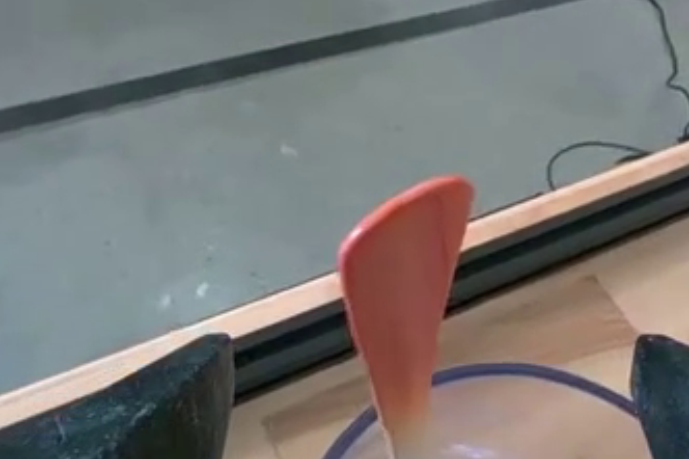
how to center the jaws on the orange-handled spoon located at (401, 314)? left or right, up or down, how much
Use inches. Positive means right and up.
(-0.2, 0.4)

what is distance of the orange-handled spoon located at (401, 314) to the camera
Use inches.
4.1

